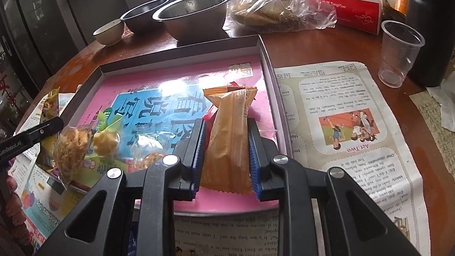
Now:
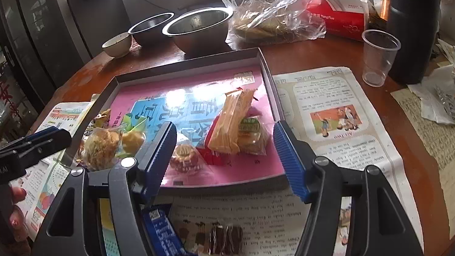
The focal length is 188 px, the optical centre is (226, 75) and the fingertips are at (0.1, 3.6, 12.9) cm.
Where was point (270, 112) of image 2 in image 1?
[270, 114]
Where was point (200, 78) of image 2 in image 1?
[190, 69]
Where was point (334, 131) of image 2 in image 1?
[347, 142]
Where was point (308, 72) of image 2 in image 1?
[316, 66]
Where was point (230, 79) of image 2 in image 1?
[224, 71]
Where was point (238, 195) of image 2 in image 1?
[224, 220]
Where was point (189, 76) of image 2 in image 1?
[179, 66]
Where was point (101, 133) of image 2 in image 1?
[69, 133]
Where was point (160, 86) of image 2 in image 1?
[146, 77]
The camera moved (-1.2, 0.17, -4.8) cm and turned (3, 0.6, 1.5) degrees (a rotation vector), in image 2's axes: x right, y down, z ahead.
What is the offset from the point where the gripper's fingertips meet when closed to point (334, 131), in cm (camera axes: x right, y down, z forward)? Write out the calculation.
Match in image 1: (347, 142)
Lens distortion: too large to triangulate
Depth ≈ 19.1 cm
Right of the camera ≈ 12.9 cm
Down from the camera ≈ 6.7 cm
Offset = (right, down, depth) - fingertips = (12.9, 6.7, 19.1) - (0.1, 3.6, 12.9) = (12.8, 3.1, 6.2) cm
Would the fingertips close on that exact spot? no
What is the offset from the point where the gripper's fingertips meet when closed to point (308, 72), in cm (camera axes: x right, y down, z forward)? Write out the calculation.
Match in image 1: (316, 66)
Lens distortion: small
With the camera's turn undone = (316, 66) rotated by (-3, -0.6, -1.5) degrees = (313, 74)
Shift in x = 313 - 308 = 5 px, too small to triangulate
Depth ≈ 29.3 cm
Right of the camera ≈ 13.7 cm
Down from the camera ≈ -0.5 cm
Offset = (right, down, depth) - fingertips = (13.7, -0.5, 29.3) - (0.1, 3.6, 12.9) = (13.6, -4.1, 16.4) cm
Would the fingertips close on that exact spot? no
